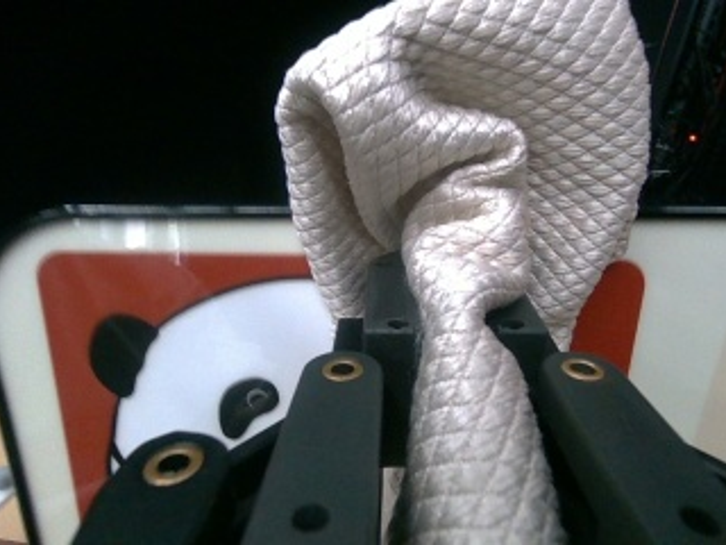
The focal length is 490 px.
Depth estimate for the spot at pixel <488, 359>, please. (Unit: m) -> 0.072 m
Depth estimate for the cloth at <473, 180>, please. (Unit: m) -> 0.086 m
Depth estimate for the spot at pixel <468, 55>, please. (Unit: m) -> 0.077 m
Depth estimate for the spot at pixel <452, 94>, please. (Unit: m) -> 0.082 m
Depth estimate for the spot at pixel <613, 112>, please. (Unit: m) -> 0.083 m
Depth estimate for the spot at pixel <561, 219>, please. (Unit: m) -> 0.093 m
